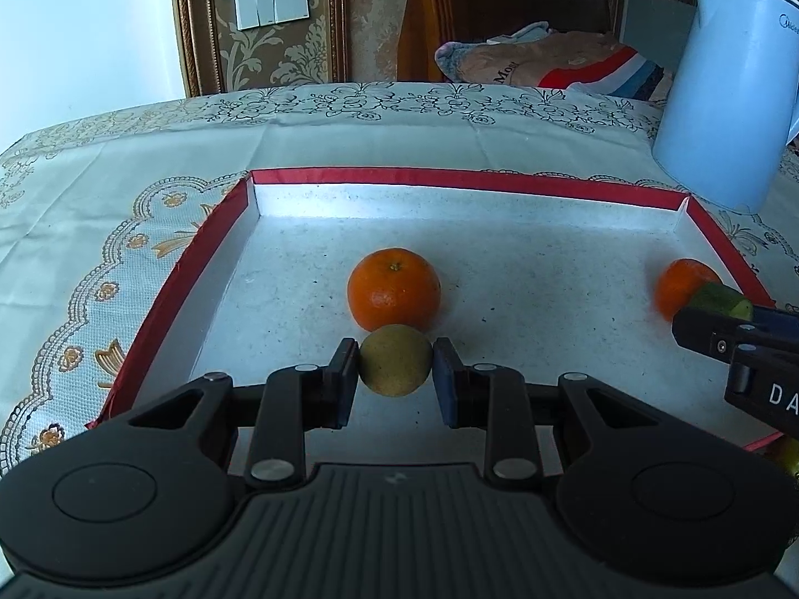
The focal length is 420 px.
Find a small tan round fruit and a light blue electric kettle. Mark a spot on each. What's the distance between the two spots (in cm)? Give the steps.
Small tan round fruit: at (394, 354), depth ≈ 14.2 cm
Light blue electric kettle: at (717, 94), depth ≈ 27.9 cm
Offset across the image ≈ 35.1 cm
Depth offset = 27.9 - 14.2 = 13.7 cm
Distance = sqrt(offset across the image^2 + depth offset^2) = sqrt(35.1^2 + 13.7^2) = 37.7 cm
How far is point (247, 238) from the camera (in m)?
0.25
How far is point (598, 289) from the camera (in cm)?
22.0
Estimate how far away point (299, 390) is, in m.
0.09
